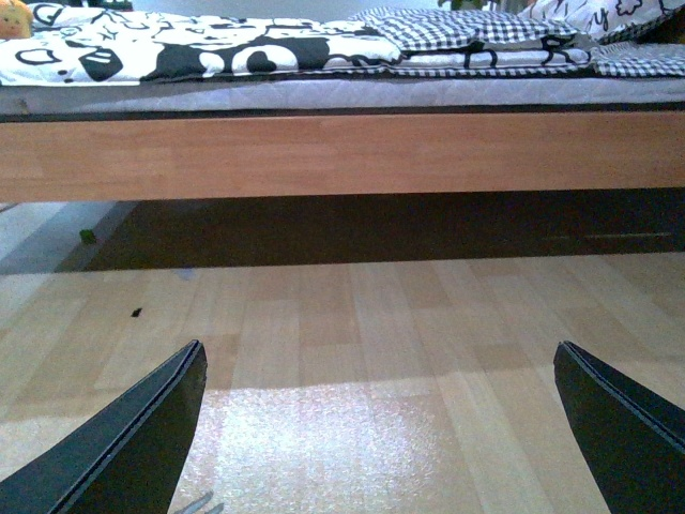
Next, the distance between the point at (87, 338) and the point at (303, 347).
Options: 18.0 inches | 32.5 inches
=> 18.0 inches
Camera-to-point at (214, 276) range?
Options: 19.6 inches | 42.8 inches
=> 42.8 inches
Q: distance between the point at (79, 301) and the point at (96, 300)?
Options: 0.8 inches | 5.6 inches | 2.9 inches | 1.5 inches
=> 1.5 inches
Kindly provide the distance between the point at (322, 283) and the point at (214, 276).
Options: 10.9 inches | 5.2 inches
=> 10.9 inches
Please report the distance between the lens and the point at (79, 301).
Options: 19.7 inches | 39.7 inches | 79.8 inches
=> 39.7 inches
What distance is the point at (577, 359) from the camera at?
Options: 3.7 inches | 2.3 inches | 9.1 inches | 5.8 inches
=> 3.7 inches
